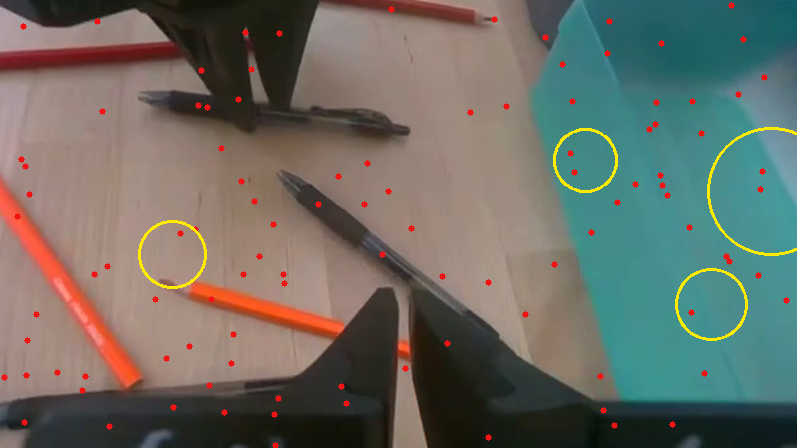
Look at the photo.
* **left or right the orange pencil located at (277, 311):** left
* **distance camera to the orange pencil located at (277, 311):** 0.20 metres
